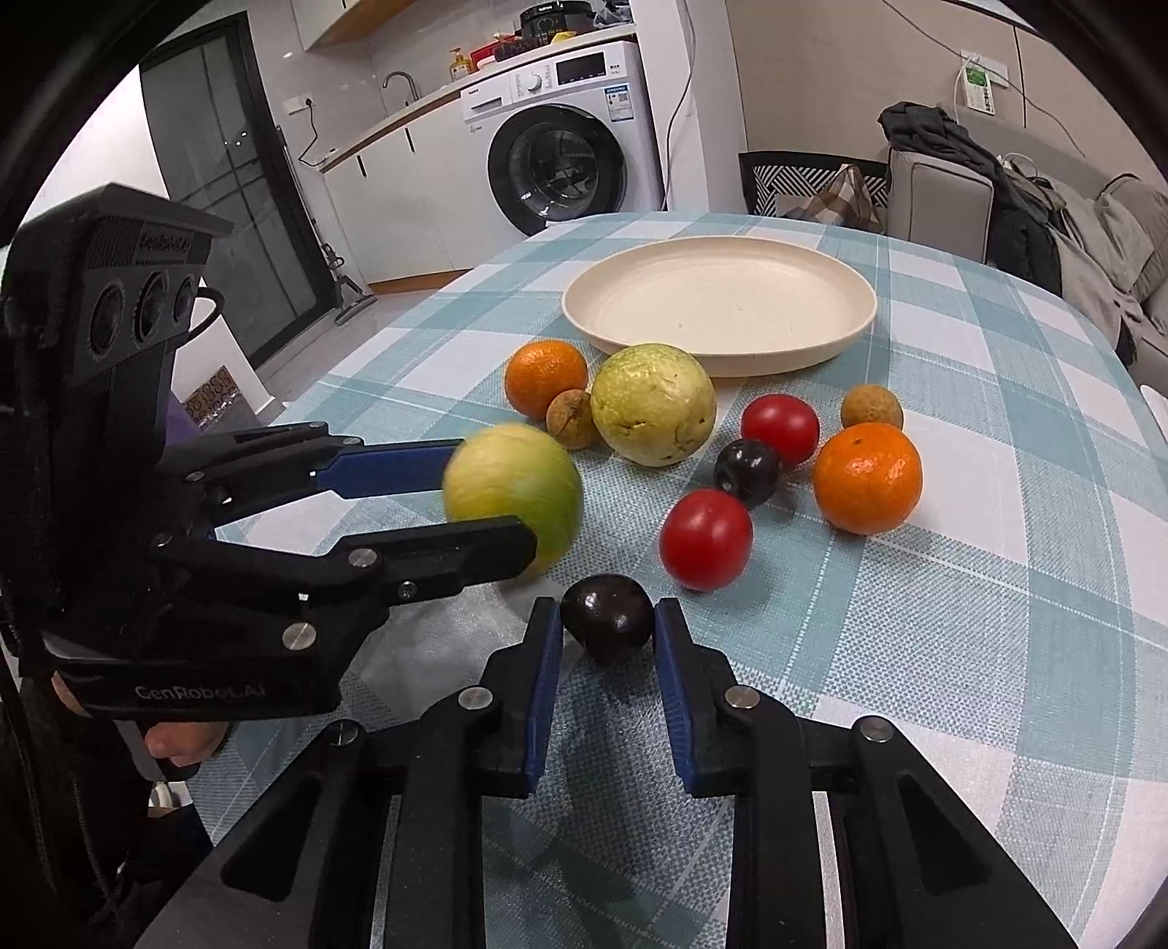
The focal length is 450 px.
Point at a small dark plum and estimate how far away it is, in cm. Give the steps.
Pixel: (608, 617)
Opposite edges: (583, 579), (633, 649)
Size in pixels = √((633 − 583)² + (649 − 579)²) = 86 px
True size ≈ 2.3 cm
Depth = focal length × true size ÷ size in pixels = 450 × 2.3 ÷ 86 = 12.0 cm
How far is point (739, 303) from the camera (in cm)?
26.5
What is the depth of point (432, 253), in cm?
171.3
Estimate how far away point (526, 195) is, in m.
1.203
